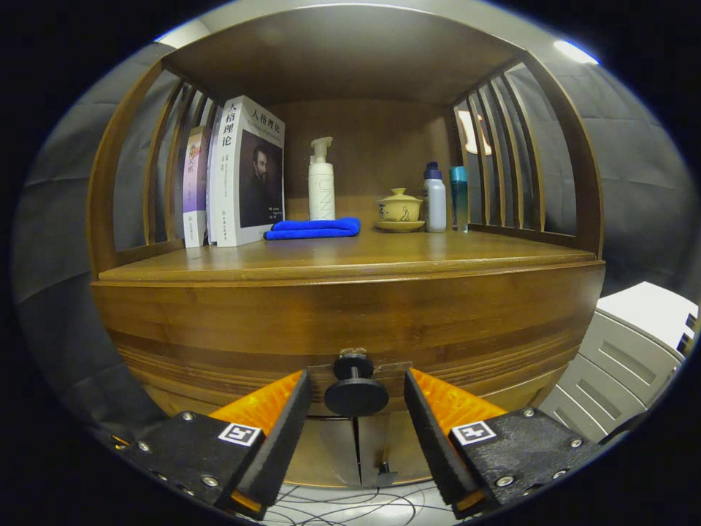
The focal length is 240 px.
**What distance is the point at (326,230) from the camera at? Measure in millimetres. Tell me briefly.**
Roughly 337 mm from the viewpoint.

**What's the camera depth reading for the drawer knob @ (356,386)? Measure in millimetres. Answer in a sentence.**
It's roughly 117 mm from the lens.

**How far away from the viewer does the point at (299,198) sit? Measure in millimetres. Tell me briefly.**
About 477 mm.

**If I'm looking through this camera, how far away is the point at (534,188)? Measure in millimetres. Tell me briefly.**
Roughly 247 mm from the viewpoint.

